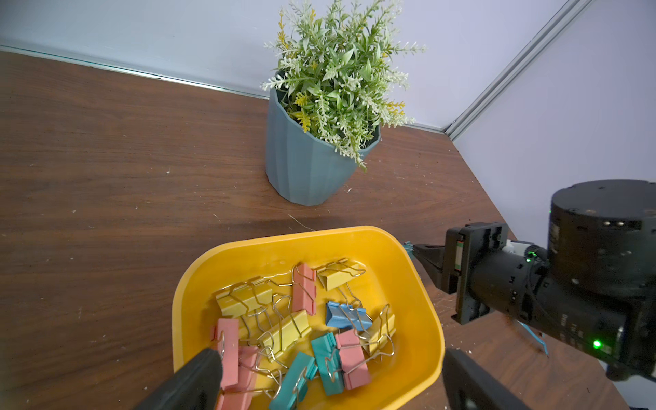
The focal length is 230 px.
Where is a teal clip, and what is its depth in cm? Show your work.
Position in the image: (301, 372)
Edges: (283, 378), (307, 391)
Apparent span = √((307 − 283)² + (391 − 378)²) = 27 px
Actual span ≈ 2.5 cm
Depth = focal length × actual span / apparent span = 230 × 2.5 / 27 = 21.3 cm
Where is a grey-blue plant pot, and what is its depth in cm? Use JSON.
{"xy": [308, 171], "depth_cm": 26.7}
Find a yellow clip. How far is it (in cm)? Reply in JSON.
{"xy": [338, 272], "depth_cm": 28.7}
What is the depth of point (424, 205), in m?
0.465
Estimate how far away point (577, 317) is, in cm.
16.2
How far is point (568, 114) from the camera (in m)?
0.487
